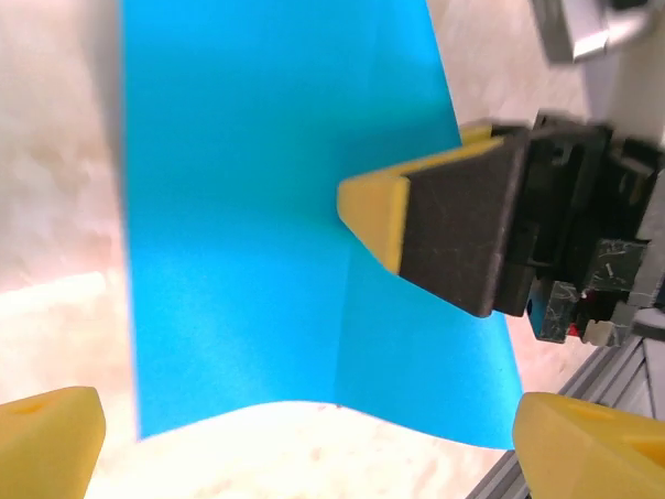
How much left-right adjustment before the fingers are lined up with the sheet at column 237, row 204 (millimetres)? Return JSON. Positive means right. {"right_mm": -32}
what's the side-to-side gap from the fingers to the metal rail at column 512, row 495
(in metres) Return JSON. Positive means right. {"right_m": 0.175}
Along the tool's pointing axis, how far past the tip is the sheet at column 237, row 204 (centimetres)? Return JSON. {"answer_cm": 11.0}
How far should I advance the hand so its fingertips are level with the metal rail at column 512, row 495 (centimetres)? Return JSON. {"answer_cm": 17.0}
